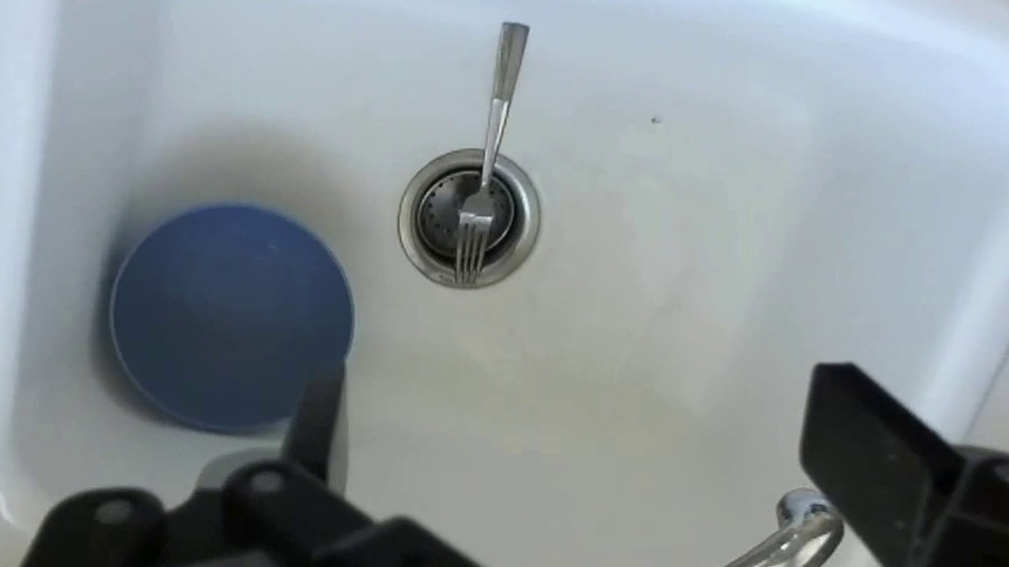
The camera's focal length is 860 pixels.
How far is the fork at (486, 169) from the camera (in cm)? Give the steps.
Real size ≈ 20.6 cm
Edge pixels: (460, 284), (521, 23)
Size in pixels = √((521 − 460)² + (284 − 23)²) = 268 px
Distance from the camera = focal length × real size ÷ size in pixels = 860 × 20.6 ÷ 268 = 66.1 cm
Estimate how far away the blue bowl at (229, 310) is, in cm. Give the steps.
Real size ≈ 16.3 cm
Edge pixels: (149, 398), (308, 232)
Size in pixels = √((308 − 149)² + (398 − 232)²) = 230 px
Distance from the camera = focal length × real size ÷ size in pixels = 860 × 16.3 ÷ 230 = 60.9 cm
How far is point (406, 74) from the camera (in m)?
0.628
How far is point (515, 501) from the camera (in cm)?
70.1
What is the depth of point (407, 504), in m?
0.687
